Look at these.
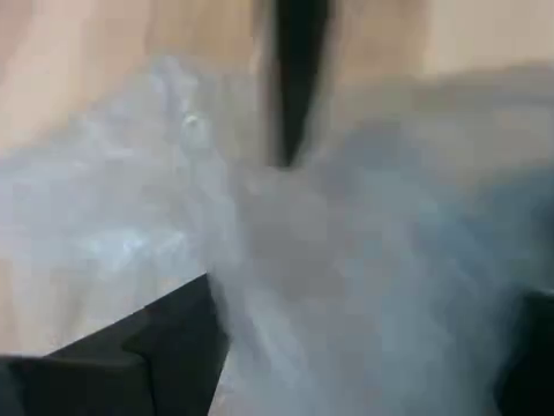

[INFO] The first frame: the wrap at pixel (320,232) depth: 17.6 cm
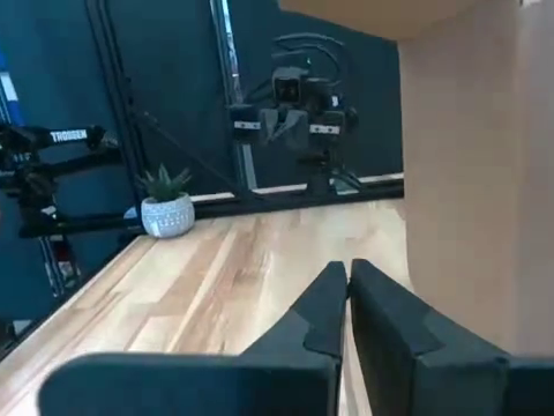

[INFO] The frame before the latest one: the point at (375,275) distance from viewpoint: 17.1 cm
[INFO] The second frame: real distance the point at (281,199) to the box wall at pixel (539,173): 61.8 cm
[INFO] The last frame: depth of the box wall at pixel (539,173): 15.2 cm
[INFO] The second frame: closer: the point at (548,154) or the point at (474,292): the point at (548,154)
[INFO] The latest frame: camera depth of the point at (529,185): 15.4 cm
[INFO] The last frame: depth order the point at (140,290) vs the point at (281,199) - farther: the point at (281,199)
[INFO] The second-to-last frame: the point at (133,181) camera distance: 17.7 cm
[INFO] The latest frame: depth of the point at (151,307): 47.4 cm
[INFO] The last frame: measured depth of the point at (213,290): 49.3 cm
